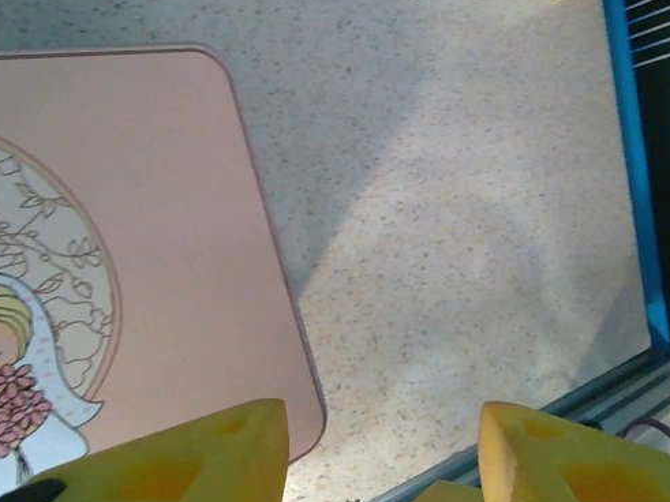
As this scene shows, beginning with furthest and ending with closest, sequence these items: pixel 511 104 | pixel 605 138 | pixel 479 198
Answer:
pixel 605 138 → pixel 511 104 → pixel 479 198

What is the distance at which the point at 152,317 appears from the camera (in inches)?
7.82

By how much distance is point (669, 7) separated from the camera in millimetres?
592

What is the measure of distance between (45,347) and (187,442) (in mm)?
127

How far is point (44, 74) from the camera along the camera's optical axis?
0.183 m

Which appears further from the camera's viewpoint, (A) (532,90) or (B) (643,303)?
(B) (643,303)

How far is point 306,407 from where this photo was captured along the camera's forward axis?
0.231m

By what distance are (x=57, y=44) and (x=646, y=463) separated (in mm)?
294

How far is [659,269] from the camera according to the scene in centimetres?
63.4

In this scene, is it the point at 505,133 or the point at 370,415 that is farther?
the point at 505,133

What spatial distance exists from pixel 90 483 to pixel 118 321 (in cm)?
13.4

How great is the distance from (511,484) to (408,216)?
32.3cm

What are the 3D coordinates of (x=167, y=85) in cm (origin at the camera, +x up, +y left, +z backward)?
(6.4, 6.4, -20.6)

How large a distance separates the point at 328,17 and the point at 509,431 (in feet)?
1.116

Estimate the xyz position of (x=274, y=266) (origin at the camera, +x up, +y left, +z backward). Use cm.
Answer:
(-0.6, 2.5, -22.8)

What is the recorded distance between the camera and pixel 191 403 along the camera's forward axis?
0.204m

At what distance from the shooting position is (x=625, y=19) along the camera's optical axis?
0.632 m

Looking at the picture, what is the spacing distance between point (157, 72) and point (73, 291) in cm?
8.6

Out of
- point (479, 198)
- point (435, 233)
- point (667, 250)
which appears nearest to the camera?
point (435, 233)

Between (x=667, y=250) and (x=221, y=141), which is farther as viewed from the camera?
(x=667, y=250)

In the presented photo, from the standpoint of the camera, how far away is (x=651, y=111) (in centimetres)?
62.5

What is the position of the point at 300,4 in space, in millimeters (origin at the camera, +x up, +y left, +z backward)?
(162, 22, -346)

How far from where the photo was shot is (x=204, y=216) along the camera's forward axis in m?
0.212
